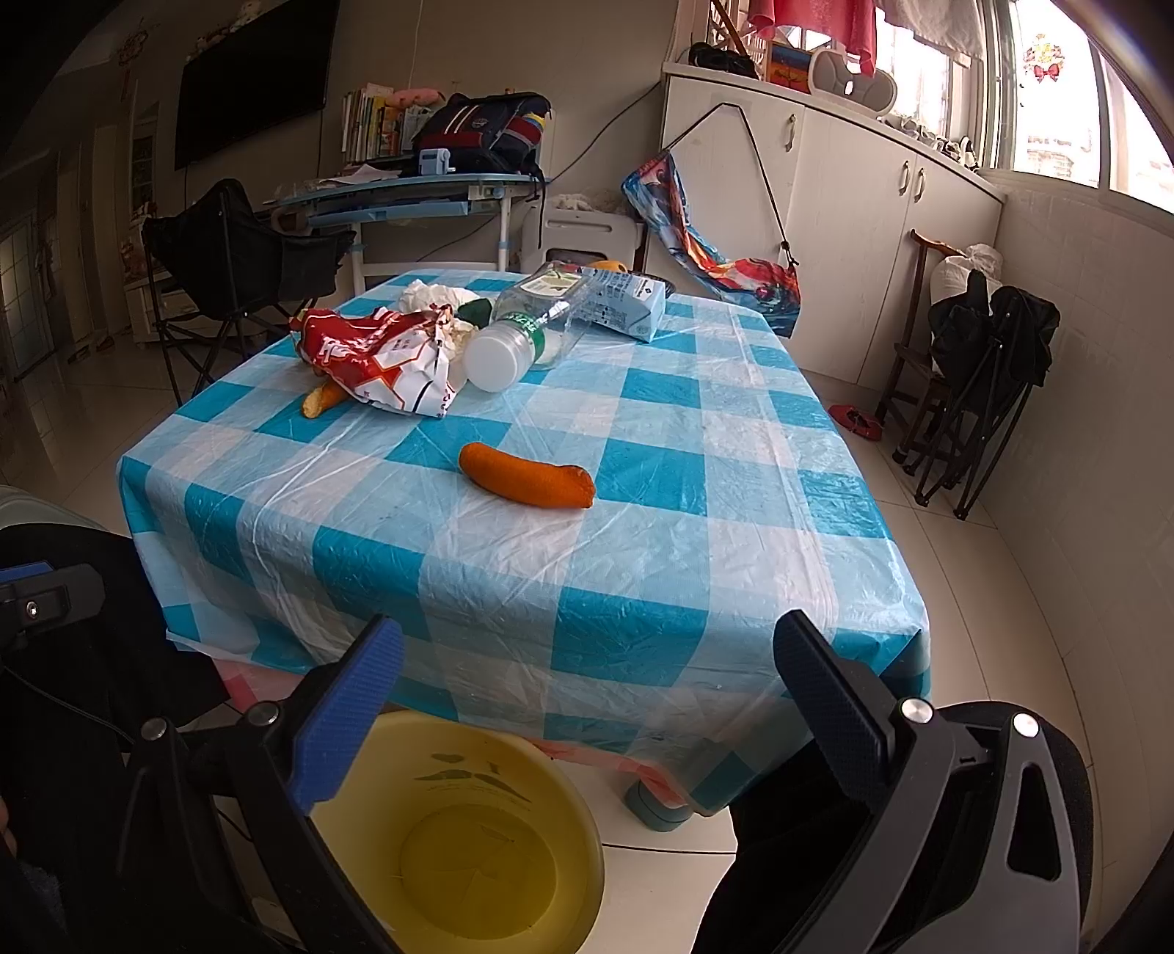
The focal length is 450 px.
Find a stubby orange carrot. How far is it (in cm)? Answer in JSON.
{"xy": [525, 485], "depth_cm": 19.9}
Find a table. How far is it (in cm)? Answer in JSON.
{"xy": [661, 588], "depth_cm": 16.9}
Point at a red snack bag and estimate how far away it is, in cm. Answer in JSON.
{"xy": [382, 357], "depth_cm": 23.8}
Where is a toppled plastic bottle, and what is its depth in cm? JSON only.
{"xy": [525, 327], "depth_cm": 27.8}
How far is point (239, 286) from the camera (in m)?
0.77
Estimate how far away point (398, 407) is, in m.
0.24
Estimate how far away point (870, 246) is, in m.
1.06
